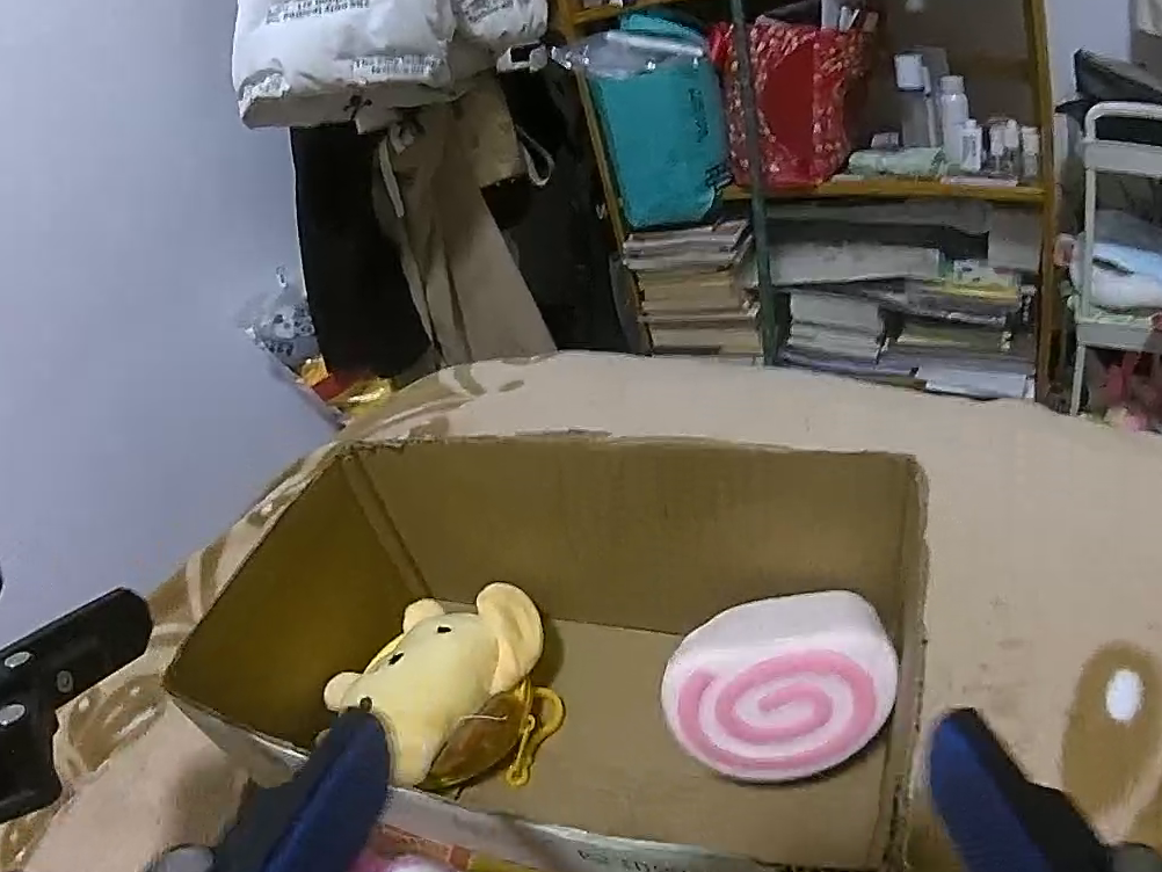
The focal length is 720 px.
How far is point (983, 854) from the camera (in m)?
0.08
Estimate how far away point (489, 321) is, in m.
1.18
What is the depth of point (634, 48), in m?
0.85
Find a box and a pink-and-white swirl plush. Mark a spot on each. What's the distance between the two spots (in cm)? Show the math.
Box: pixel (634, 540), depth ≈ 28.8 cm
Pink-and-white swirl plush: pixel (782, 688), depth ≈ 23.2 cm
Offset in the image plane ≈ 7.0 cm
Depth offset = 28.8 − 23.2 = 5.6 cm
Total distance = √(offset in the image plane² + depth offset²) = √(7.0² + 5.6²) = 9.0 cm
